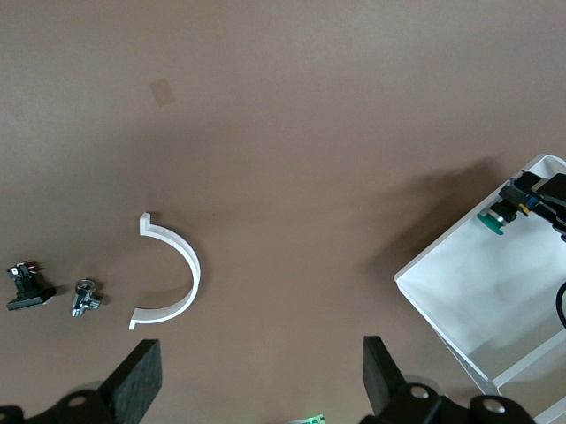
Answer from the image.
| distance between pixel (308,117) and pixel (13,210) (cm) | 42 |
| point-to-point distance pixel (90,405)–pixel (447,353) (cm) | 68 |
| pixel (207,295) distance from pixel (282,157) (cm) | 25 |
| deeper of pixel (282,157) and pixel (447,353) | pixel (447,353) |
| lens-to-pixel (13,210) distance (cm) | 46 |
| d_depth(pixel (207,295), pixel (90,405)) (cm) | 44 |
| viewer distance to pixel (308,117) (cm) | 45 |
